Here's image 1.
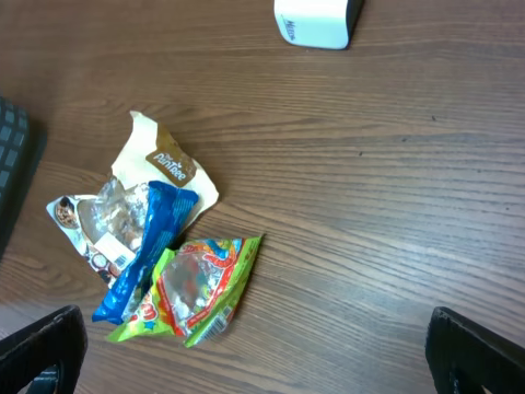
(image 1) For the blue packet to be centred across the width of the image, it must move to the right.
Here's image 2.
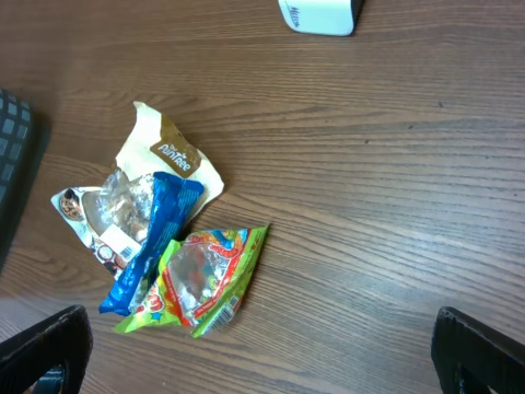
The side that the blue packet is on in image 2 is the left.
